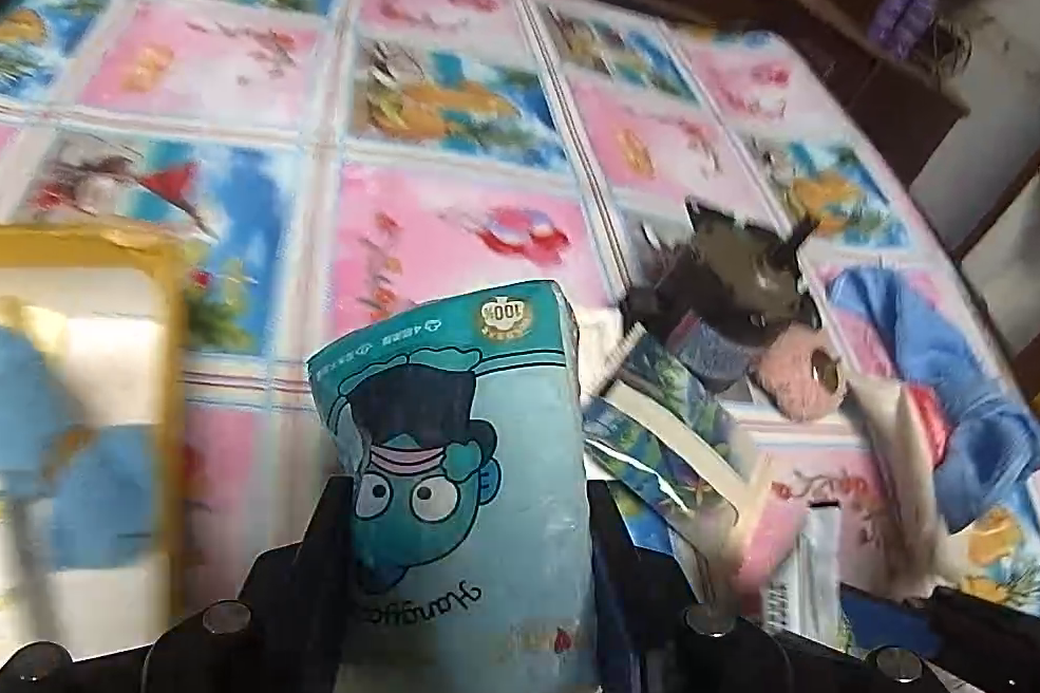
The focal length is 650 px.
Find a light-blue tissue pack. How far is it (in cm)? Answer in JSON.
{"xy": [446, 403], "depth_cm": 11.2}
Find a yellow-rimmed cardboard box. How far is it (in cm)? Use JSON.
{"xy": [116, 279], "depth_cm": 19.7}
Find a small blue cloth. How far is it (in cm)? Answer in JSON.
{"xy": [997, 442], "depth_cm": 23.3}
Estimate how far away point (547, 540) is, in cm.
10.1
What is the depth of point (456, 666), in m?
0.094
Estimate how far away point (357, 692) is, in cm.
9.7
